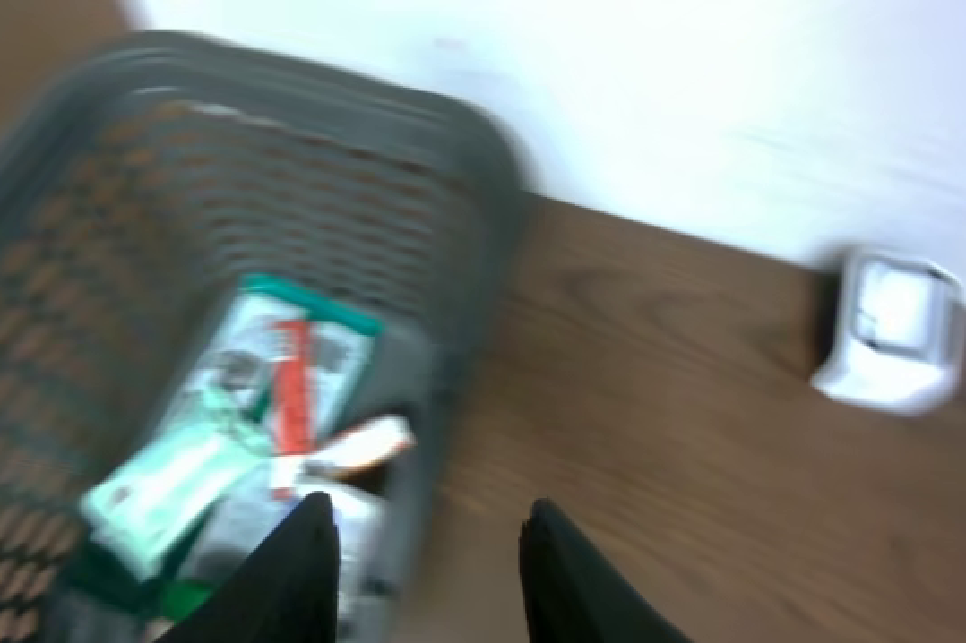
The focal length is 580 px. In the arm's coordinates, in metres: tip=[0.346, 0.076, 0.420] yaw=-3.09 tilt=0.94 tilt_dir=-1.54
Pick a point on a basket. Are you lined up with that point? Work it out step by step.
Basket: at (210, 162)
Where the gripper would land if lowered straight down: (423, 606)
Gap right in the image ≈ -0.163 m
Gap up in the image ≈ 0.290 m
Image right, in the arm's axes = (cos(yaw), sin(yaw)) = (cos(-3.09), sin(-3.09)) = (-0.999, -0.052)
Image up, in the arm's axes = (-sin(yaw), cos(yaw)) = (0.052, -0.999)
Move = gap right * image right + gap up * image up = -0.163 * (-0.999, -0.052) + 0.290 * (0.052, -0.999) = (0.178, -0.281) m
Target = tip + move = (0.346, 0.076) + (0.178, -0.281) = (0.524, -0.205) m
Length of the move = sqrt(0.178^2 + (-0.281)^2) = 0.333 m
Lined up (within 0.02 m)? 0.333 >= 0.02, so no
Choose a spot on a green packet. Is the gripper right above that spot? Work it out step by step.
Green packet: at (142, 509)
Where the gripper would land if lowered straight down: (423, 606)
Gap right in the image ≈ -0.221 m
Gap up in the image ≈ 0.063 m
Image right, in the arm's axes = (cos(yaw), sin(yaw)) = (cos(-3.09), sin(-3.09)) = (-0.999, -0.052)
Image up, in the arm's axes = (-sin(yaw), cos(yaw)) = (0.052, -0.999)
Move = gap right * image right + gap up * image up = -0.221 * (-0.999, -0.052) + 0.063 * (0.052, -0.999) = (0.224, -0.051) m
Target = tip + move = (0.346, 0.076) + (0.224, -0.051) = (0.570, 0.025) m
Length of the move = sqrt(0.224^2 + (-0.051)^2) = 0.230 m
Lined up (within 0.02 m)? 0.230 >= 0.02, so no
